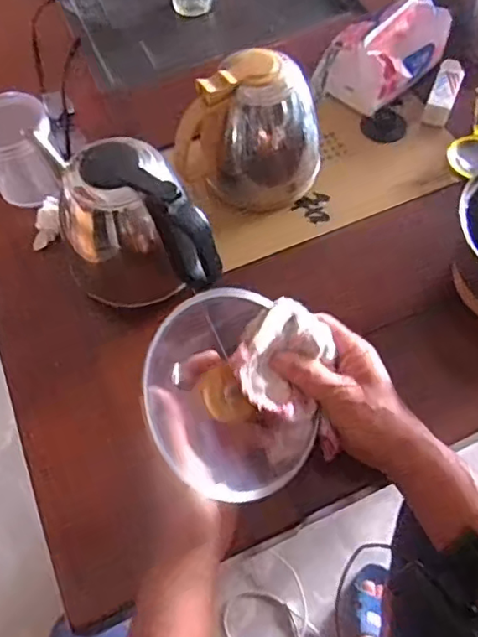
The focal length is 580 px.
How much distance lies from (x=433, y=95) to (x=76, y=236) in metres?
0.461

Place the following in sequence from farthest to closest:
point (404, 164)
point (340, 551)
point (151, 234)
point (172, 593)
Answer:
point (340, 551), point (404, 164), point (151, 234), point (172, 593)

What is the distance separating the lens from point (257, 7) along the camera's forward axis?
0.925 metres

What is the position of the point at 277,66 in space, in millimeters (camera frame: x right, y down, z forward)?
(38, -245, 551)

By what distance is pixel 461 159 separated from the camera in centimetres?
64.6

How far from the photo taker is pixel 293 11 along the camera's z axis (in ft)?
2.936

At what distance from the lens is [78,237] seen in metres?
0.524

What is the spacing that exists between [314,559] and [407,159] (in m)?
0.781

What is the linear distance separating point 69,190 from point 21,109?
0.196 metres

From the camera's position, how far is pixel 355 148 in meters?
0.693

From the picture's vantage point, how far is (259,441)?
0.486m

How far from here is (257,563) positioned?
1092 mm

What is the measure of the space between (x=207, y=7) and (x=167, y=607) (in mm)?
787

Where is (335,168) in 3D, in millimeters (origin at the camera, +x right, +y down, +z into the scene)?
(117, -183, 689)

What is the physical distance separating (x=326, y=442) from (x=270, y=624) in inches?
29.50

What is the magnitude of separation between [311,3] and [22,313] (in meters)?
0.658

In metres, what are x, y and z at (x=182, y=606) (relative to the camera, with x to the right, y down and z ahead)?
(-0.039, 0.201, 0.409)

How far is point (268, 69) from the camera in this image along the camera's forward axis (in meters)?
0.545

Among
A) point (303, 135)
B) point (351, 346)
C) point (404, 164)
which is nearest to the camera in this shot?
point (351, 346)

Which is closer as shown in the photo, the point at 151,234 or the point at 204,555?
the point at 204,555

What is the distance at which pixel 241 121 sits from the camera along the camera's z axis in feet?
1.893

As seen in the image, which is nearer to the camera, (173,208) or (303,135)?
(173,208)

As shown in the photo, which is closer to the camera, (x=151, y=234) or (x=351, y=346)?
(x=351, y=346)
